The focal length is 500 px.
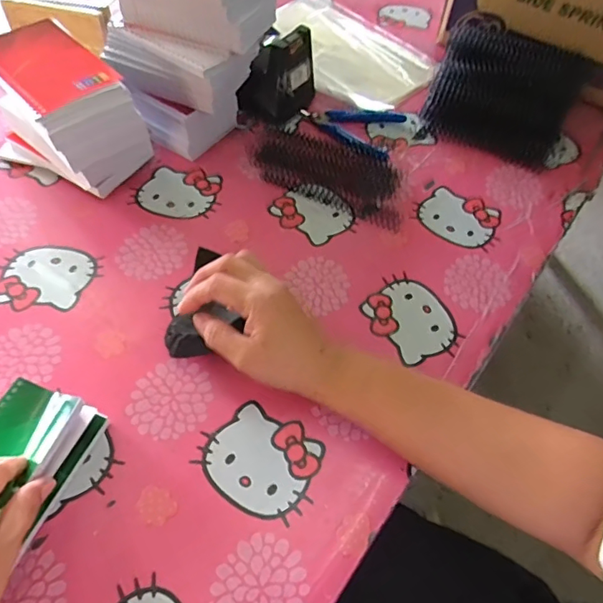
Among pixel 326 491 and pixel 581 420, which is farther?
pixel 581 420

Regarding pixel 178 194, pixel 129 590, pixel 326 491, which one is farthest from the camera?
pixel 178 194

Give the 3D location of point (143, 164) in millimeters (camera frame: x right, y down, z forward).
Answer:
(-172, -150, 536)

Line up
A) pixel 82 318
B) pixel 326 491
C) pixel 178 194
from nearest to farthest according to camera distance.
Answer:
pixel 326 491 < pixel 82 318 < pixel 178 194

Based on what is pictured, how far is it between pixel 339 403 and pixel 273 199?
25.0 cm

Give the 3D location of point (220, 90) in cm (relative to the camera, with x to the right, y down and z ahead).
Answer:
(-8.2, -21.2, 49.4)

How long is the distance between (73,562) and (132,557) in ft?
0.13

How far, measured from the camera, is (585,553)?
0.33m

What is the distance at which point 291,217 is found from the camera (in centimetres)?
50.8

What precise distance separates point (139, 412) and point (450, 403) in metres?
0.23

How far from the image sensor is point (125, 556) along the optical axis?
331 millimetres

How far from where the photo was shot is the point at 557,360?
1.41m

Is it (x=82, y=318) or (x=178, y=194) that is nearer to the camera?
(x=82, y=318)

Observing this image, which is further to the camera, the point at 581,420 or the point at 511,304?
the point at 581,420

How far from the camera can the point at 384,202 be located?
1.718ft

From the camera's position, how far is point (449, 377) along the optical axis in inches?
16.65

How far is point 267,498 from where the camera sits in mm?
358

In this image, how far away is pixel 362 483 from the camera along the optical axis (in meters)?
0.37

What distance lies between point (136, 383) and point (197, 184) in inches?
9.16

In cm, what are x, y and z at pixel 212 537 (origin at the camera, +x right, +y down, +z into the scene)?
(-6.1, 16.2, 34.2)

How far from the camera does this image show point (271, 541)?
1.122 ft

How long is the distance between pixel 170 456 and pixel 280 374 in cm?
10.4

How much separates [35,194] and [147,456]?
31.1 centimetres
